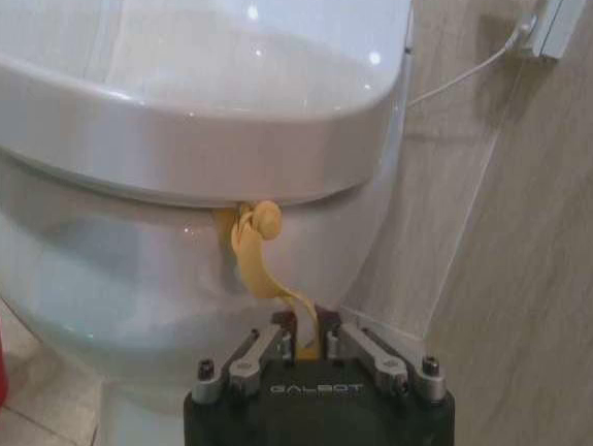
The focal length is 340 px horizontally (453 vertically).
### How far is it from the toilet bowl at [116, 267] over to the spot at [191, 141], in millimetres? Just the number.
77

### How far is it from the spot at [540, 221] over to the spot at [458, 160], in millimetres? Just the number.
227

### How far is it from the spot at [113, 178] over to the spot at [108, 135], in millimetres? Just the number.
17

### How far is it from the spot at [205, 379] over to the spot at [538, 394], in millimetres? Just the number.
587

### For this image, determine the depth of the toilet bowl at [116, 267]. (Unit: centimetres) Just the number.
19.2

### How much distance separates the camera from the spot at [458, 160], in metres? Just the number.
0.796

